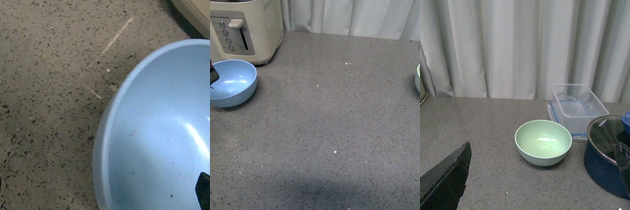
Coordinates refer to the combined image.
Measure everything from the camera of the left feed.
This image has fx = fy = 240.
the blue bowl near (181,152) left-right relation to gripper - Right
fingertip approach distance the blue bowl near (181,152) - 6.5cm
